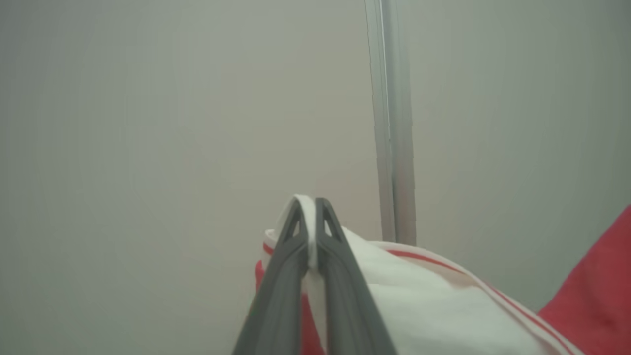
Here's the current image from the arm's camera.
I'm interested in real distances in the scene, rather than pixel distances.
- From the spot at pixel (422,222), how far is the spot at pixel (227,245)? Roughly is fine.
- Looks like 0.35 m.
- Need depth of the spot at pixel (227,245) from the camera. Roughly is fine.
- Around 0.36 m.
- camera to the spot at pixel (246,191) distance pls
Roughly is fine.
- Approximately 0.36 m.
- The spot at pixel (246,191) and the spot at pixel (234,113): distance? Roughly is fine.
- They're about 0.11 m apart.
- Pick the nearer of the spot at pixel (422,222) and the spot at pixel (234,113).
- That would be the spot at pixel (234,113).
- Can you tell how far the spot at pixel (519,191) is from the camera? Roughly is fine.
- Roughly 0.49 m.
- Tell me the distance between the spot at pixel (519,191) and the spot at pixel (376,101). Roughly is fine.
- Roughly 0.36 m.
